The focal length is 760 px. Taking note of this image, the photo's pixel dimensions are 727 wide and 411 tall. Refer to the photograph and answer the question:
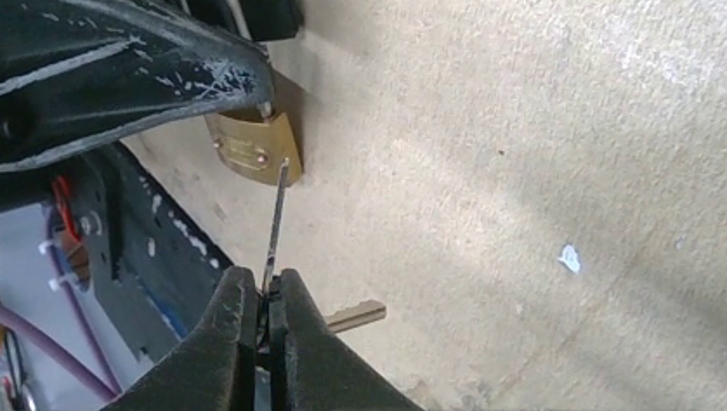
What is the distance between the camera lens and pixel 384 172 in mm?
200

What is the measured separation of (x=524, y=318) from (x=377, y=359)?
0.067 m

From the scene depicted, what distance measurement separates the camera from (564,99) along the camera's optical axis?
14.9 cm

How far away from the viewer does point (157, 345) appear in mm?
381

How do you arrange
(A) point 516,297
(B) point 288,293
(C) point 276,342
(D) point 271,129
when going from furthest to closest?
(D) point 271,129, (A) point 516,297, (B) point 288,293, (C) point 276,342

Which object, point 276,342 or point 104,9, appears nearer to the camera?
point 276,342

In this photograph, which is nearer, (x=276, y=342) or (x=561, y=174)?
(x=276, y=342)

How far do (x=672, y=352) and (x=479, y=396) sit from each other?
2.37 inches

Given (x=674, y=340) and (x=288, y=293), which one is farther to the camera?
(x=674, y=340)

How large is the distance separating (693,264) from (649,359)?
0.92 inches

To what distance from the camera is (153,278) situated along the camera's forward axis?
1.191 feet

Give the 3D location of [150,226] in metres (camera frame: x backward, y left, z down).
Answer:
(-0.351, 0.103, 0.010)

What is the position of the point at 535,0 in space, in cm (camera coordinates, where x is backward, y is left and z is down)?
(-14.7, -3.2, -3.9)

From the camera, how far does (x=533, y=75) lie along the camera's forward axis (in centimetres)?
15.3

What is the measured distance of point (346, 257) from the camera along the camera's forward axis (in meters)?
0.226

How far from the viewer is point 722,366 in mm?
140

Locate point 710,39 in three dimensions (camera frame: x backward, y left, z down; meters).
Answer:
(-0.124, -0.053, -0.026)

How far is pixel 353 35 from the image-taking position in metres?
0.193

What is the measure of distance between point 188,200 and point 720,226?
0.224 meters

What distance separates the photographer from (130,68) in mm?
177

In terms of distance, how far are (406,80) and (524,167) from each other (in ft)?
0.125

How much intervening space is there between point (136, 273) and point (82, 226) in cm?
6.1

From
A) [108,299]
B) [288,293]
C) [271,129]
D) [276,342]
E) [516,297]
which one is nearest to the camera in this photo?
[276,342]
